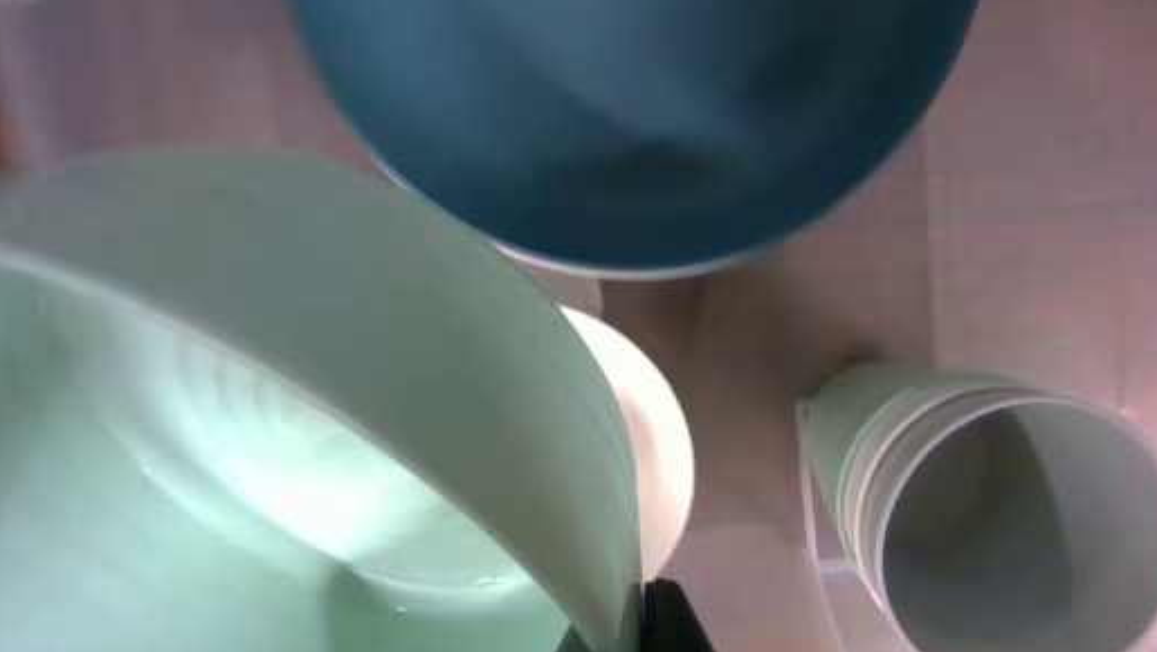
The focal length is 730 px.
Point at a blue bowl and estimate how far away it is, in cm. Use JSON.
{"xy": [641, 91], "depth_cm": 25.5}
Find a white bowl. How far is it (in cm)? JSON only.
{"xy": [659, 441], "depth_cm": 23.2}
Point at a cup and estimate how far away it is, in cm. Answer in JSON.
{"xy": [1025, 542], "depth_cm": 22.6}
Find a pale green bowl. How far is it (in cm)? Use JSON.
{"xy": [216, 473], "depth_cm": 13.6}
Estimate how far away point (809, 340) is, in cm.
29.8
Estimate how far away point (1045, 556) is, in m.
0.216
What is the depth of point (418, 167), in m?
0.217
